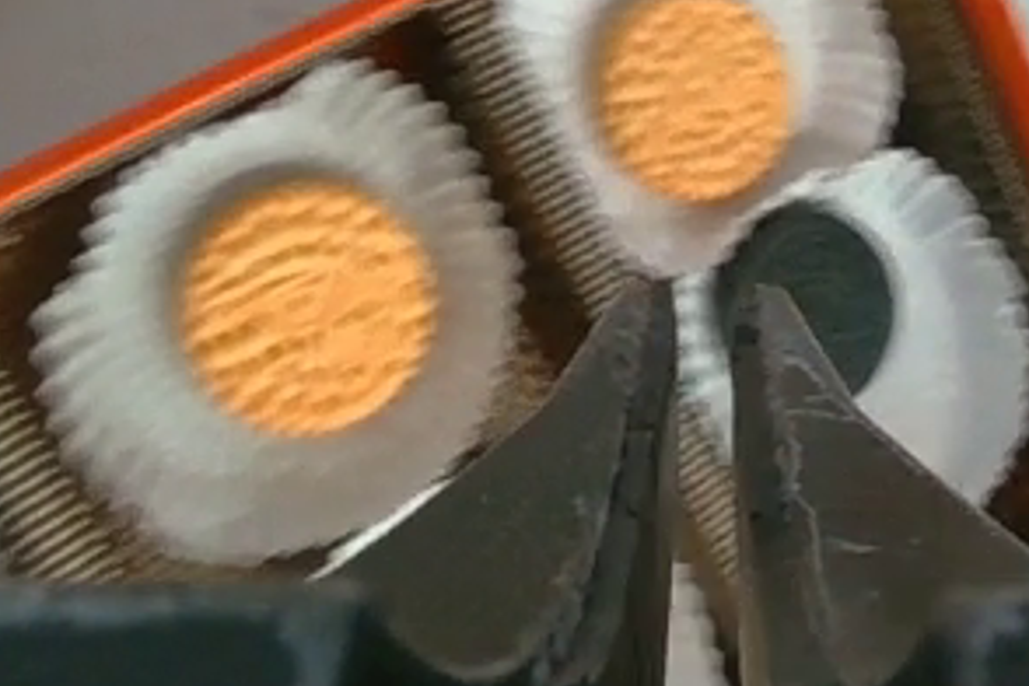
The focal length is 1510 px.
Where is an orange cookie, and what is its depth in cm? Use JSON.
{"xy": [302, 288], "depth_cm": 28.8}
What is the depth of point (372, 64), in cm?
28.5
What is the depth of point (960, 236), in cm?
35.6
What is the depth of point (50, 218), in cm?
25.5
